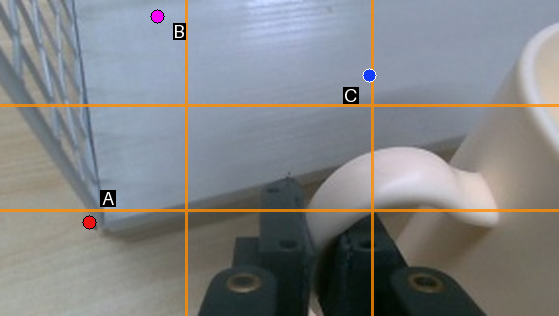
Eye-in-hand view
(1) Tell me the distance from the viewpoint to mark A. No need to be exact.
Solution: about 7 inches
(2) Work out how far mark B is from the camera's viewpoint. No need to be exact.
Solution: about 9 inches
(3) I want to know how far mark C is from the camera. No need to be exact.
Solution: about 9 inches
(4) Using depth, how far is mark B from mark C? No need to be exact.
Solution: about 5 inches
